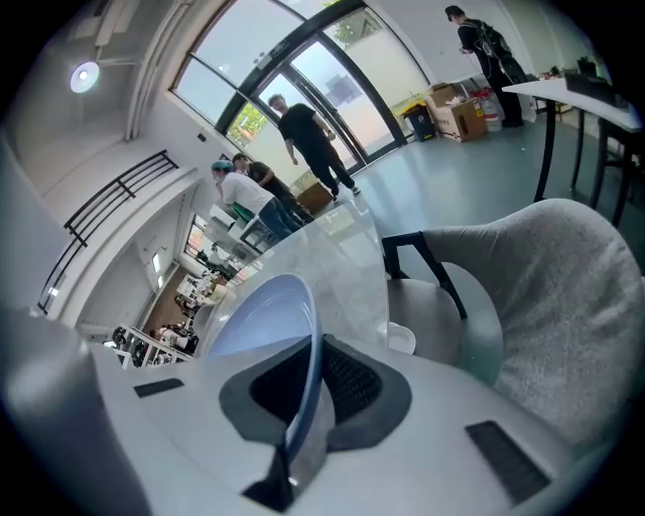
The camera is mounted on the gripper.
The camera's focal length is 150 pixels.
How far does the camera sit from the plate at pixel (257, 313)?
180 mm
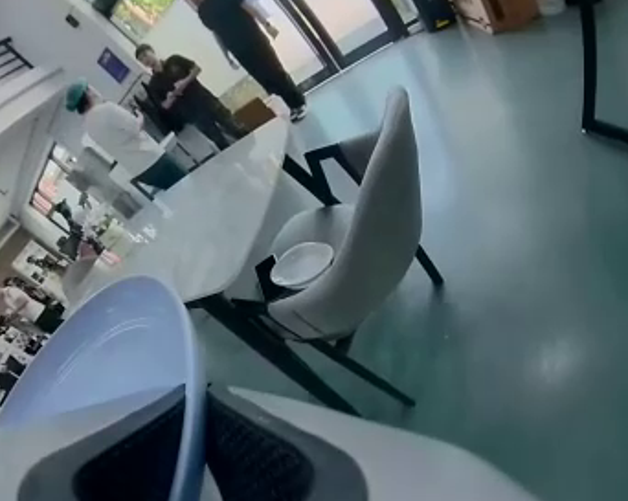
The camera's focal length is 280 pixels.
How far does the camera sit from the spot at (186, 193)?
869 mm
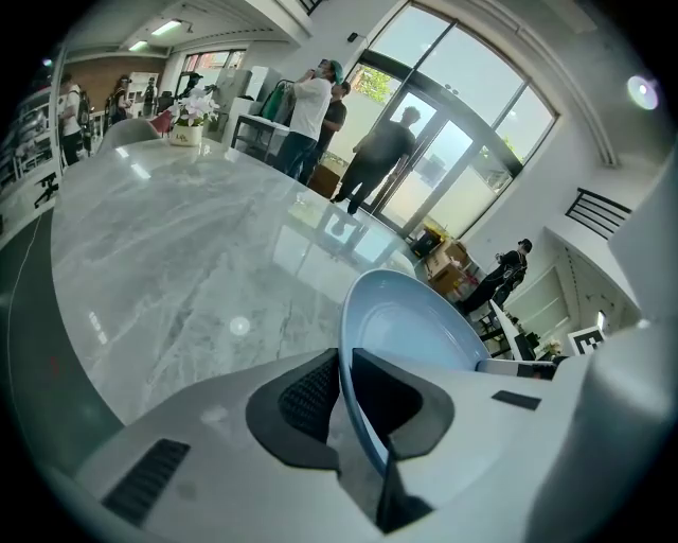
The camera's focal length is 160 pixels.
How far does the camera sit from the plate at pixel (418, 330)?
167 mm
